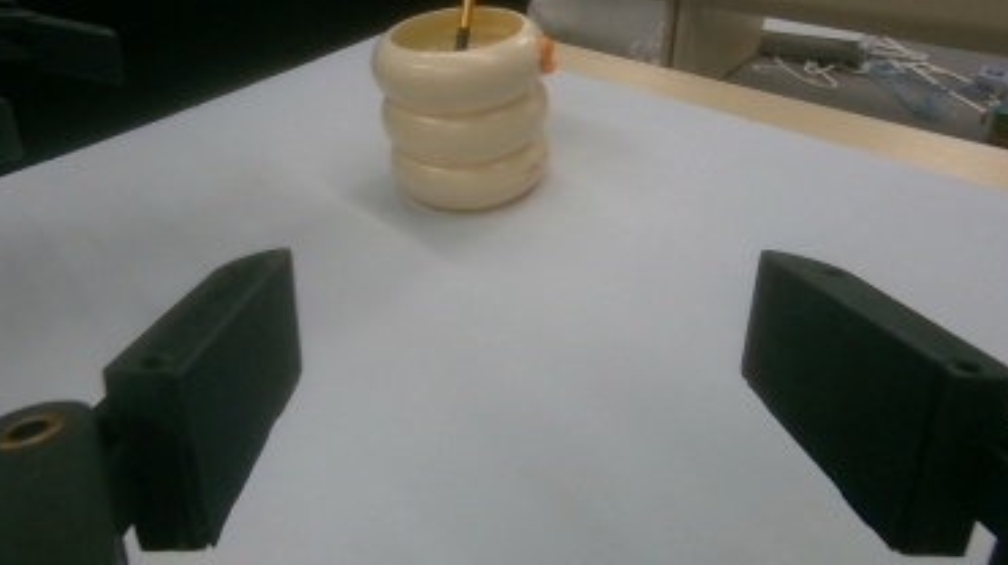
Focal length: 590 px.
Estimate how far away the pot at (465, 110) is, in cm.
34.5
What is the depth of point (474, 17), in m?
0.38
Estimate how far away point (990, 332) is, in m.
0.26
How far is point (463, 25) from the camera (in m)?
0.37
